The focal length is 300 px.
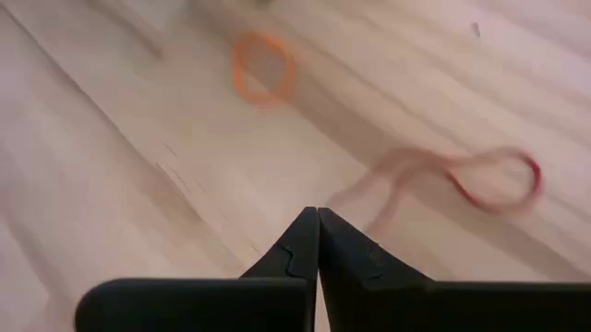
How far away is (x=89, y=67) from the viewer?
302 mm

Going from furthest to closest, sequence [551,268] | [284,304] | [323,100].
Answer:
[323,100] → [551,268] → [284,304]

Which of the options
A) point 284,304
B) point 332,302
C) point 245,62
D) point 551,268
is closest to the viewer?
point 284,304

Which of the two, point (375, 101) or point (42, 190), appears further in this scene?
point (42, 190)

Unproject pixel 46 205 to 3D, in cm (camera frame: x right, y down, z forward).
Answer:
(-23.1, 3.5, 27.7)

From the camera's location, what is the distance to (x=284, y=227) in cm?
21.7

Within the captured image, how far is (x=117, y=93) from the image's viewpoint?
0.935 ft

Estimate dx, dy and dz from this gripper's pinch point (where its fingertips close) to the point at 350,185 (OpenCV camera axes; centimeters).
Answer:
(3.0, -0.6, 10.3)

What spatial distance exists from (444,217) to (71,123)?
1.118 feet

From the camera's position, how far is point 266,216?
222 millimetres

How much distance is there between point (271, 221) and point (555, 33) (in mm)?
233

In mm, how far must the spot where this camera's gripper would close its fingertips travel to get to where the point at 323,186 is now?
108

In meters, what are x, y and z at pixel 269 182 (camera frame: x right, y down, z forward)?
(-0.018, 0.010, 0.228)

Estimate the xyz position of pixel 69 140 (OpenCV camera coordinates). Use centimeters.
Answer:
(-21.7, -2.7, 28.8)

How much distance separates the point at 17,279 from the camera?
267 mm

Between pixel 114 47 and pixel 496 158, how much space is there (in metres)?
0.350

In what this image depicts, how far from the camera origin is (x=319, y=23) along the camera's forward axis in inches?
9.69

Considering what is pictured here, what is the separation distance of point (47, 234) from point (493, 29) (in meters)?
0.404

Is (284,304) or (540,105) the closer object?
(284,304)

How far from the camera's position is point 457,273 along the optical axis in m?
0.184

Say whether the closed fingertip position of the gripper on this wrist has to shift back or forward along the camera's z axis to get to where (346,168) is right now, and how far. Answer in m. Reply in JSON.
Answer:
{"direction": "forward", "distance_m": 0.106}

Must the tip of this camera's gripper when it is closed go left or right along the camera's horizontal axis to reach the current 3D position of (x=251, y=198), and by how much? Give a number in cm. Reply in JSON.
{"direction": "left", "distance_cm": 4.2}

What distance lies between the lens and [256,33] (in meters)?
0.260

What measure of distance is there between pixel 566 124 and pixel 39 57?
0.481m

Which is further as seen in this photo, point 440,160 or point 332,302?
point 440,160

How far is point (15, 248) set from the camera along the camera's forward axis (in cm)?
27.5

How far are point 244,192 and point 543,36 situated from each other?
23.6cm
